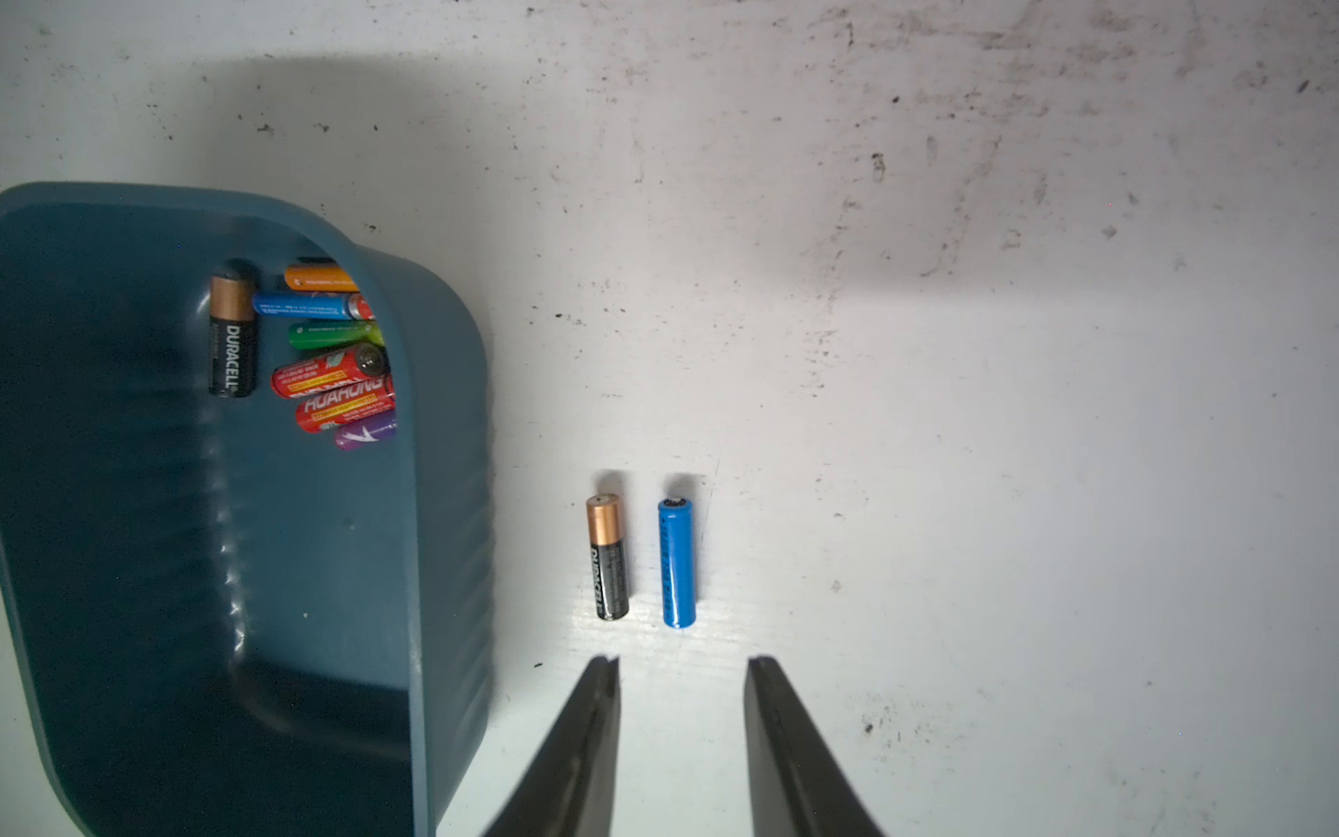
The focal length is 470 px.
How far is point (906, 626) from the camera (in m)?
0.191
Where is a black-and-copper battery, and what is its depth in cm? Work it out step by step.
Position in the image: (602, 507)
Opposite edges: (602, 494), (613, 619)
Span in pixels = sqrt((613 - 602)^2 + (619 - 494)^2) = 125 px
True span ≈ 4.9 cm
Depth = focal length * true span / span in pixels = 470 * 4.9 / 125 = 18.4 cm
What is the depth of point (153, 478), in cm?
20.3
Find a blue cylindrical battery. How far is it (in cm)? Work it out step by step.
Position in the image: (676, 510)
Opposite edges: (674, 498), (679, 627)
Span in pixels = sqrt((679 - 674)^2 + (627 - 498)^2) = 129 px
True span ≈ 5.0 cm
Depth = focal length * true span / span in pixels = 470 * 5.0 / 129 = 18.2 cm
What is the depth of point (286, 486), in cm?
21.7
